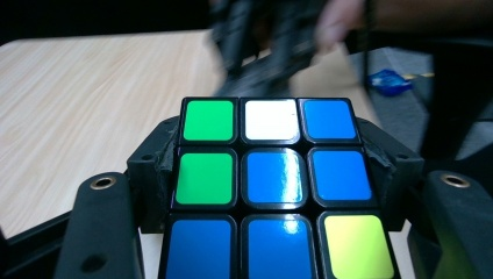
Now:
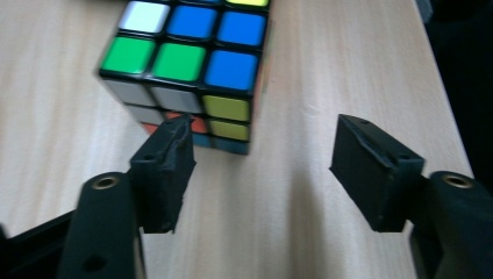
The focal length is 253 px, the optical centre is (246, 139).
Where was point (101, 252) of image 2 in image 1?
on the gripper
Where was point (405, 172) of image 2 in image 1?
on the gripper
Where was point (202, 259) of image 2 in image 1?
out of view
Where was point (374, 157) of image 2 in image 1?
on the gripper
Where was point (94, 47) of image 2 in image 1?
hidden
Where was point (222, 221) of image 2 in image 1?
out of view
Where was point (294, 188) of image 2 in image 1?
out of view
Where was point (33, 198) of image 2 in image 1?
out of view
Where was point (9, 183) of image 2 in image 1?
out of view
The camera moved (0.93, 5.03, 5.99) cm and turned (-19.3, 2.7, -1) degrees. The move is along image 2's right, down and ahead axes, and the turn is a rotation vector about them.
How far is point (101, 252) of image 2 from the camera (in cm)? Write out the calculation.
In image 1: it moves with the camera, so can't triangulate
Depth by eye ≈ 4.7 cm
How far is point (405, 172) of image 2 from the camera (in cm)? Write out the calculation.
In image 1: it moves with the camera, so can't triangulate
Depth by eye ≈ 6.8 cm
